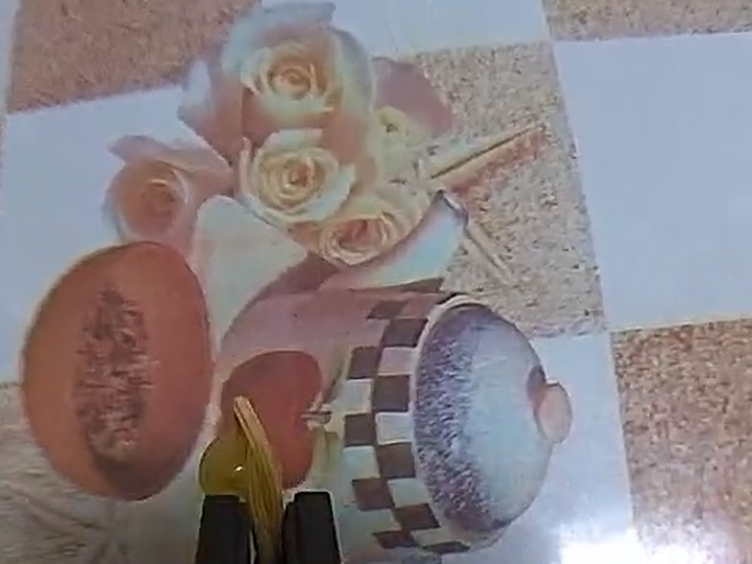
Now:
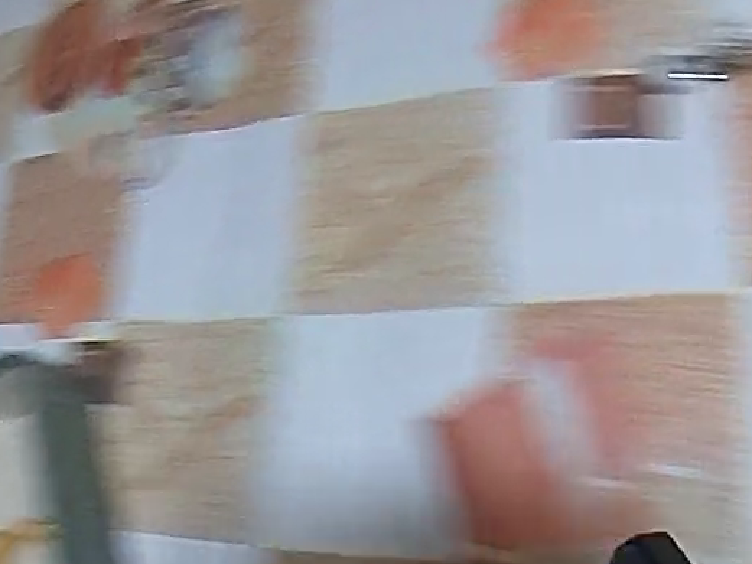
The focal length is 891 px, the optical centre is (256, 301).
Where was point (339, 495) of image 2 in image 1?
out of view
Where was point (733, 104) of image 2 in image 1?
out of view
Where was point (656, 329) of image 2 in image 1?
out of view
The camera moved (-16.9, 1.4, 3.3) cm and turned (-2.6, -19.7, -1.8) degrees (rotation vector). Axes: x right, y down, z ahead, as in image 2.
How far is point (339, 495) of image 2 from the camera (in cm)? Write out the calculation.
In image 1: out of view, so can't triangulate
Depth by eye ≈ 23.3 cm
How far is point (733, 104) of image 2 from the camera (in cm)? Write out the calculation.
In image 1: out of view, so can't triangulate
Depth by eye ≈ 20.8 cm
